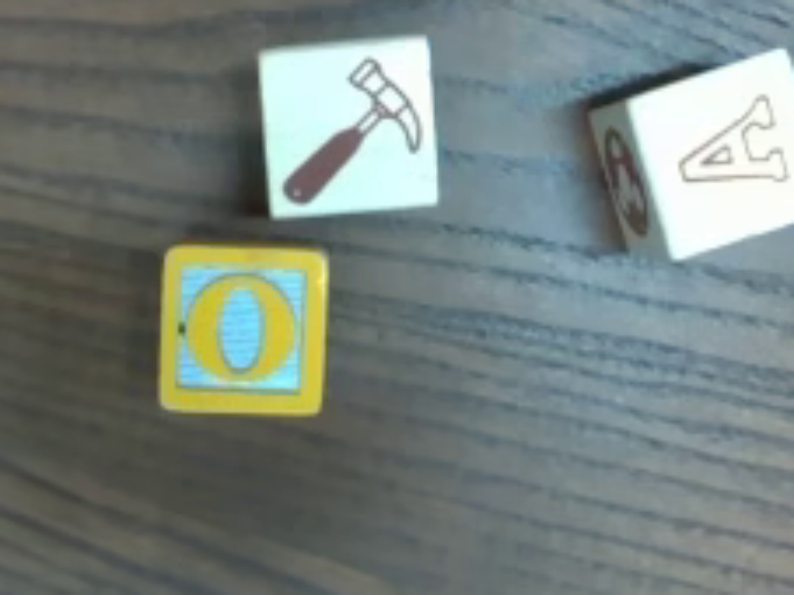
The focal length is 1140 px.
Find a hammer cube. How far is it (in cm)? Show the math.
Pixel: (351, 155)
Endpoints: (343, 43), (356, 210)
Apparent span = sqrt((356 - 343)^2 + (210 - 43)^2) = 168 px
True span ≈ 2.9 cm
Depth = focal length * true span / apparent span = 1140 * 2.9 / 168 = 19.7 cm
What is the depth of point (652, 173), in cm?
20.1
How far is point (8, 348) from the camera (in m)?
0.24
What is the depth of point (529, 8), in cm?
22.5
